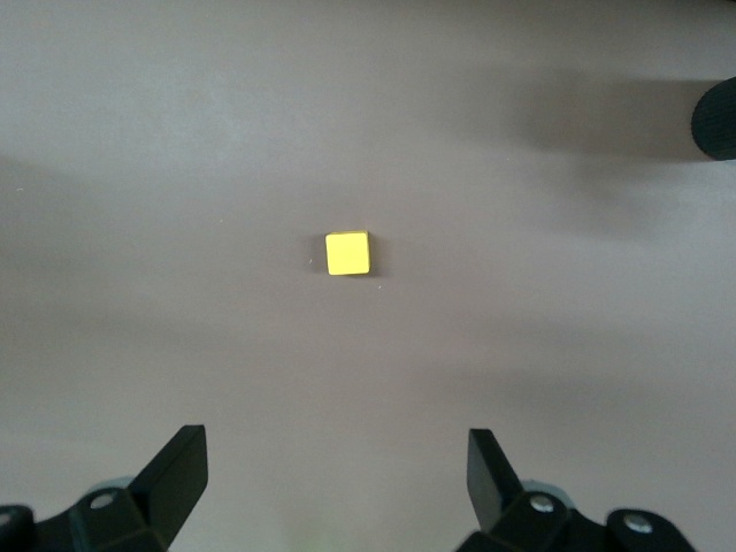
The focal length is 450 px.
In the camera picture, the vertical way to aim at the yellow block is up.
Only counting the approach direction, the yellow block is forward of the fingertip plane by 38.8 cm.
